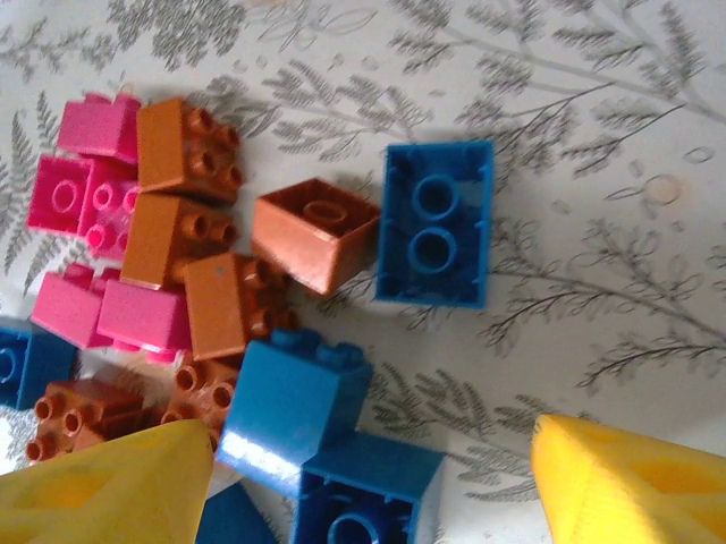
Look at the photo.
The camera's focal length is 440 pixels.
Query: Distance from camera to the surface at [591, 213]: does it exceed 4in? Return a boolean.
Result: True
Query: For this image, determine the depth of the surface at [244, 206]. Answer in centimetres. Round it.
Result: 18cm
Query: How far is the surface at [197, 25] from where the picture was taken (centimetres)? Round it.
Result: 19cm
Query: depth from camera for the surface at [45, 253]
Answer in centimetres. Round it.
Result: 21cm
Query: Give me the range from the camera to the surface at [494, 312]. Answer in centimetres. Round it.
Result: 14cm
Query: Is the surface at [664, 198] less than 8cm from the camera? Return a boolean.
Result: False
